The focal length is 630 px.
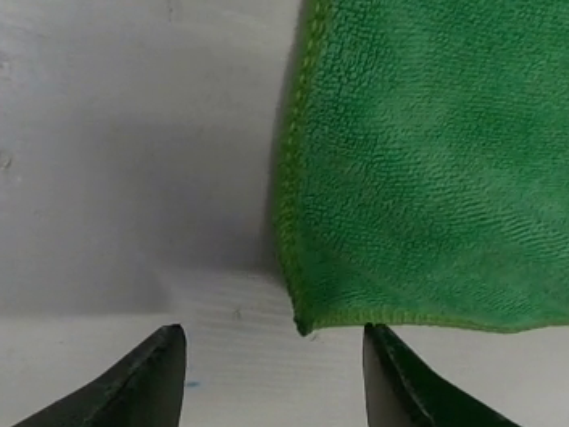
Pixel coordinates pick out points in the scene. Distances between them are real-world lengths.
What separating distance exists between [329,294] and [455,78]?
6.2 centimetres

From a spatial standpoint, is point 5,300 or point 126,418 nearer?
point 126,418

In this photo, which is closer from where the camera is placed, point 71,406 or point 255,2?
point 71,406

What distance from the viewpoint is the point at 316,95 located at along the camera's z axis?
130mm

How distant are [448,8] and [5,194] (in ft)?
0.32

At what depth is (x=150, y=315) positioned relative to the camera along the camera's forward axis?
0.16 meters

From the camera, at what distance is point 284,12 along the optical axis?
122 mm

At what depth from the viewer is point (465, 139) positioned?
0.461ft

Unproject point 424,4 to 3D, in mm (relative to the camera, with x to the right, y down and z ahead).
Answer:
(27, -41, 122)

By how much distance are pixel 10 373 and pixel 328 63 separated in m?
0.11

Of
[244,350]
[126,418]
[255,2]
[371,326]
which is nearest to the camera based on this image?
[126,418]

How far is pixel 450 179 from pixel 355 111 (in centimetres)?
3.0

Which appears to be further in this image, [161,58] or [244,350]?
[244,350]

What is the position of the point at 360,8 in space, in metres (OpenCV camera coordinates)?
(0.014, -0.039, 0.120)

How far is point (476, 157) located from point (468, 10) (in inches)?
1.35

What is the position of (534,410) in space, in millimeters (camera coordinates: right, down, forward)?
(85, 67, 209)

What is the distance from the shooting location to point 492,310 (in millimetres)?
173

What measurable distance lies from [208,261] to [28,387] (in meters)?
0.06

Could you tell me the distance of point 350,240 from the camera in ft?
0.50

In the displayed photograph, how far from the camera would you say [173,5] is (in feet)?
0.39

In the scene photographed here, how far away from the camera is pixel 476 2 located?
0.12 metres

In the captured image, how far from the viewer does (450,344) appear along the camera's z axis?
0.18m

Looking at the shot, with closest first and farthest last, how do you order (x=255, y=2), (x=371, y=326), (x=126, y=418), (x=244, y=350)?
(x=126, y=418)
(x=255, y=2)
(x=371, y=326)
(x=244, y=350)
